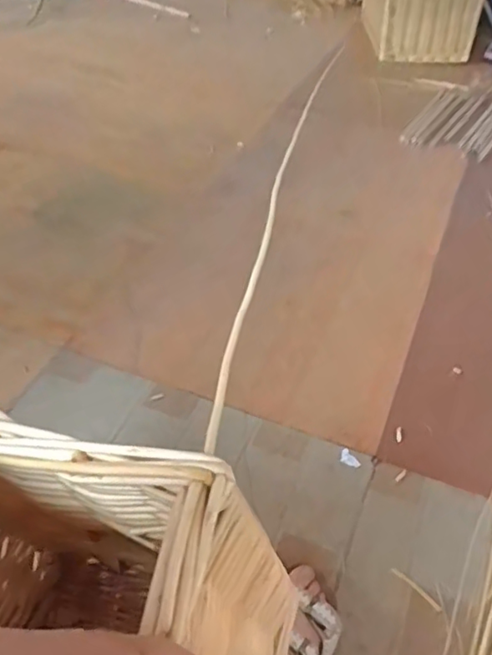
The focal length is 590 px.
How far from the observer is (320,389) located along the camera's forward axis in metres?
1.019

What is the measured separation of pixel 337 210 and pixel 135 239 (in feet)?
1.641

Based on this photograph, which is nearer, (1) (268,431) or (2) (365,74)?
(1) (268,431)

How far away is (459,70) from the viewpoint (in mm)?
1942

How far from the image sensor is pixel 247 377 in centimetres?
101.7

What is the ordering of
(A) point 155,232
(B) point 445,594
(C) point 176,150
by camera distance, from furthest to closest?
(C) point 176,150
(A) point 155,232
(B) point 445,594

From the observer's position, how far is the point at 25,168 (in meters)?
1.542

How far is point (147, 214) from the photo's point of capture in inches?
52.85

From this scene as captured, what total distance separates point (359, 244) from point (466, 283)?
0.266m

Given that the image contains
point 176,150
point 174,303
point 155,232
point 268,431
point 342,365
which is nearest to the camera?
point 268,431

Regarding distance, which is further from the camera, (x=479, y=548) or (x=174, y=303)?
(x=174, y=303)

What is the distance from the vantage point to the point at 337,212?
1458 millimetres

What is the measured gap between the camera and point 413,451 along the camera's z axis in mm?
923

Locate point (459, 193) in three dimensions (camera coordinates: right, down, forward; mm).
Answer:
(514, -322, 1442)

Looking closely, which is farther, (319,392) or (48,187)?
(48,187)

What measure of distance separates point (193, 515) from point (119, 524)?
0.110 m

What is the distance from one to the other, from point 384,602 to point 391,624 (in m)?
0.029

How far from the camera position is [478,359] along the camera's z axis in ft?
3.478

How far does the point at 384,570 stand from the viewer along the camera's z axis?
2.582ft

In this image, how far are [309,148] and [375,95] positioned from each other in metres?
0.434

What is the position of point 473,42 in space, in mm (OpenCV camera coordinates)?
(719, -901, 1933)

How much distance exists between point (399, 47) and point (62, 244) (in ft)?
4.246

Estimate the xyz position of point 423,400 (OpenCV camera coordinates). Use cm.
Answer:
(30.3, 12.6, 99.8)
